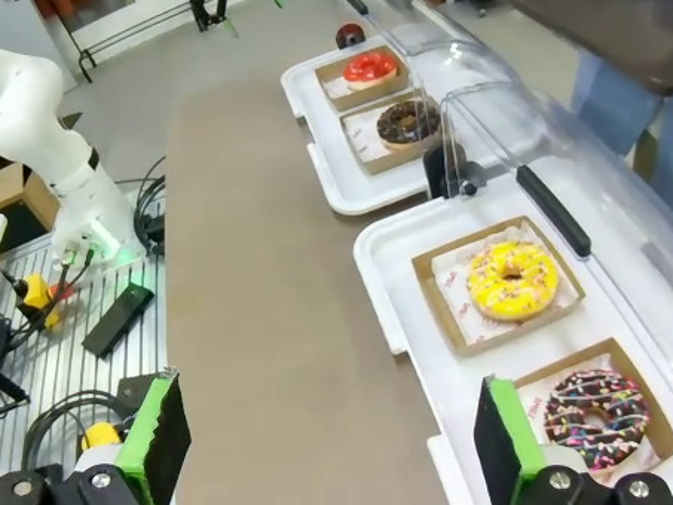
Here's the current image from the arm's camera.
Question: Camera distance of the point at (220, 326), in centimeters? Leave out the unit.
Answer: 64.0

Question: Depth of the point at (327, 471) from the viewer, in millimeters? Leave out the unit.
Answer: 483

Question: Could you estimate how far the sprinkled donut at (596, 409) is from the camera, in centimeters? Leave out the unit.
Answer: 41.0

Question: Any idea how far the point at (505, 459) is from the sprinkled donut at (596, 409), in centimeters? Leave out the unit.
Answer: 36.4

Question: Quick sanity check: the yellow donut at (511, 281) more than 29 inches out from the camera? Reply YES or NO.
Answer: NO.

